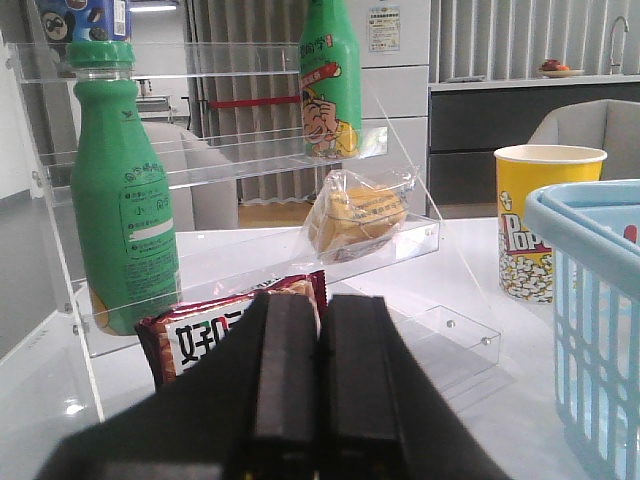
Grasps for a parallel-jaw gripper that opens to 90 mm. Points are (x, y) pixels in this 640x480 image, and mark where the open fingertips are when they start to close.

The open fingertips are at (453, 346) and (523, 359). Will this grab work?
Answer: Yes

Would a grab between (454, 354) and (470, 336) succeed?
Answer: No

